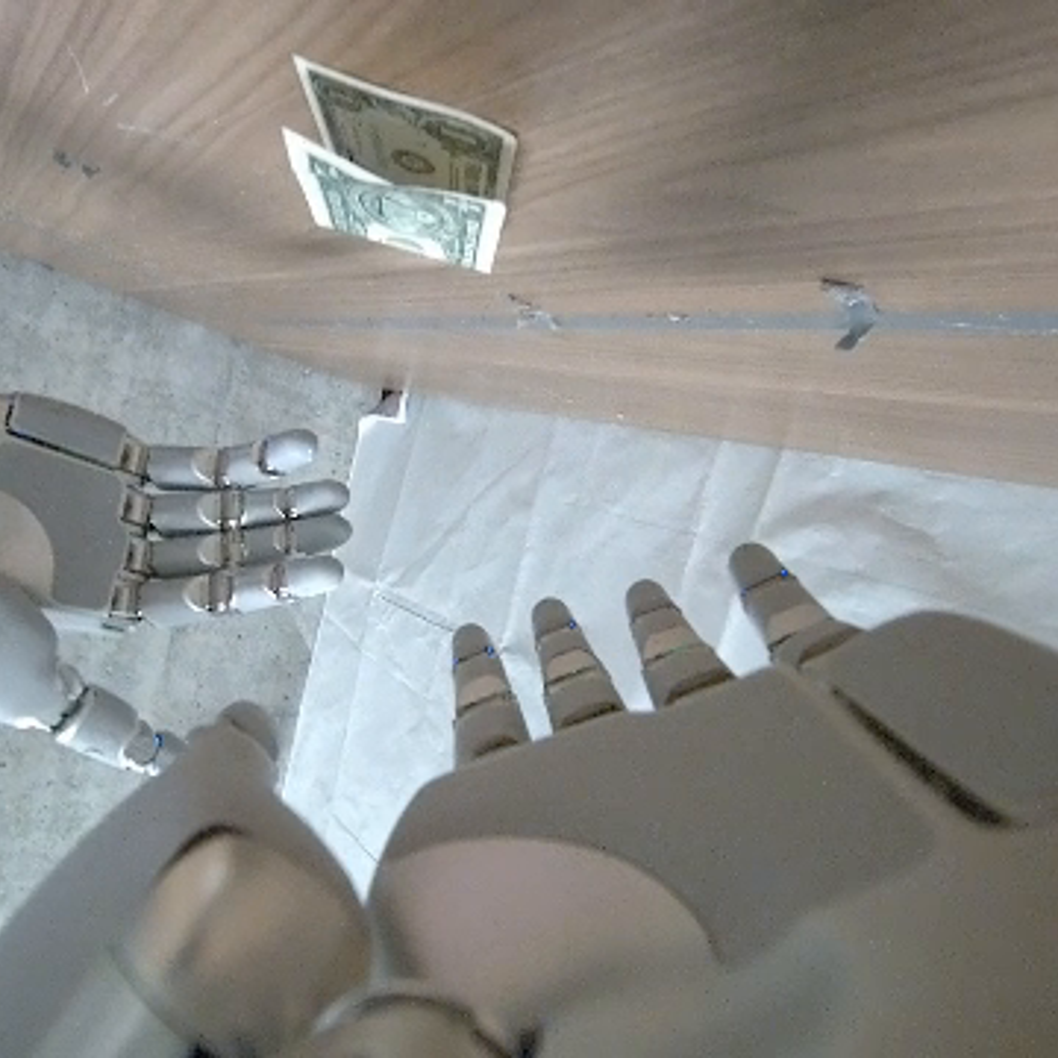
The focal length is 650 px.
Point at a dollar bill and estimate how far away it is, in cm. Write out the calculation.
Location: (424, 145)
Endpoints: (312, 108), (509, 175)
Size in pixels = √((509 - 312)² + (175 - 108)²) = 208 px
Physical size ≈ 6.5 cm
Distance from the camera = focal length × physical size / size in pixels = 650 × 6.5 / 208 = 20.3 cm
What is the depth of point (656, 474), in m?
0.618
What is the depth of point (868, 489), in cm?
48.3
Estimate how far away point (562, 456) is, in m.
0.711
